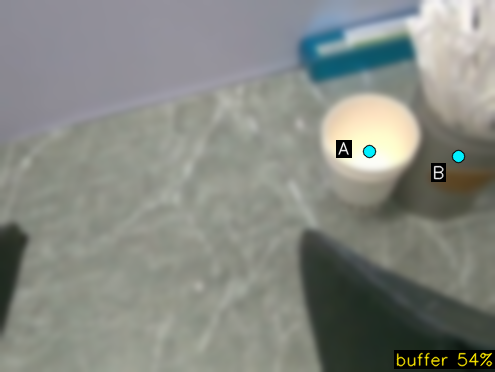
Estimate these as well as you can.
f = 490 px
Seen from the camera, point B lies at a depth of 44 cm.
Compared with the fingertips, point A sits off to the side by 19 cm right.
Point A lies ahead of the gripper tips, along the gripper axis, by 24 cm.
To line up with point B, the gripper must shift right.
